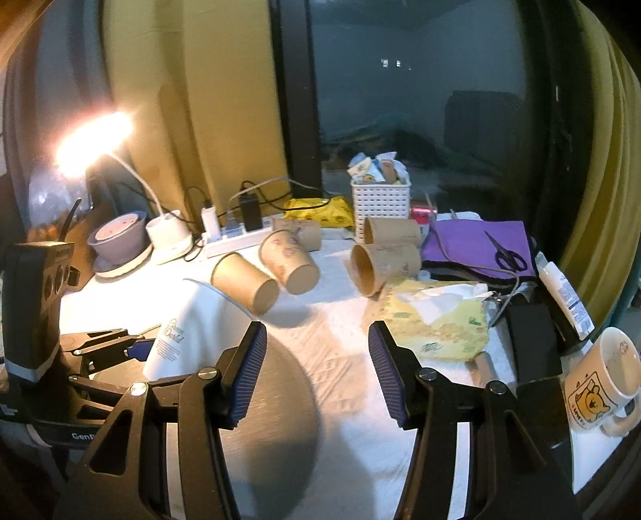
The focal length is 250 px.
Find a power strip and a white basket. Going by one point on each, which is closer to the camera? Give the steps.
Power strip: at (225, 244), depth: about 46.3 cm
White basket: at (388, 201), depth: about 39.8 cm
Comparison: 39.8 < 46.3
Closer to the camera: white basket
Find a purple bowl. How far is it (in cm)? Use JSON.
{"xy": [123, 246], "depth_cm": 40.8}
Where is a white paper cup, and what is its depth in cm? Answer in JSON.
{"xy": [203, 322], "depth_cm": 15.6}
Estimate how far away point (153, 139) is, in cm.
36.5
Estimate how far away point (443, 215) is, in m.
0.505
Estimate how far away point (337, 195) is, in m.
0.521
